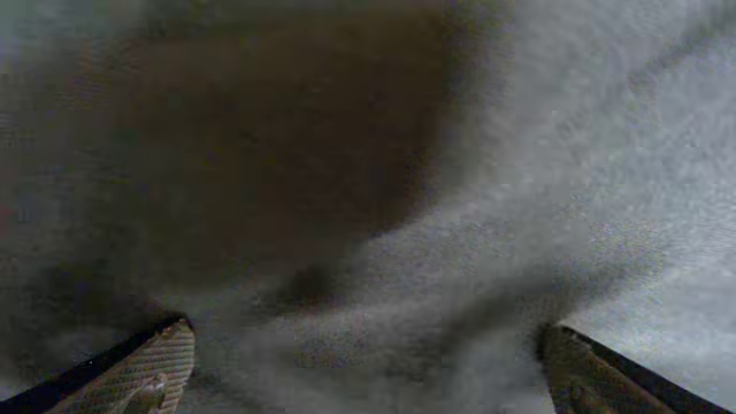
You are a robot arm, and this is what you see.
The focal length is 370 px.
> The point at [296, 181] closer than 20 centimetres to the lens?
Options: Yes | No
Yes
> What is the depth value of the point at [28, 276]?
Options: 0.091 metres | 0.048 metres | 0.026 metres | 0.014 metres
0.091 metres
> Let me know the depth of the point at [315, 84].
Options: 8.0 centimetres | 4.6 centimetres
8.0 centimetres
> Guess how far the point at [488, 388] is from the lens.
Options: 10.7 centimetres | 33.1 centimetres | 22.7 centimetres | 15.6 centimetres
10.7 centimetres
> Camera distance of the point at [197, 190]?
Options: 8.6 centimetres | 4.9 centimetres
8.6 centimetres
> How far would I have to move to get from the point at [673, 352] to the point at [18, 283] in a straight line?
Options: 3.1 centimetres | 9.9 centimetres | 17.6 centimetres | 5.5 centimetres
17.6 centimetres
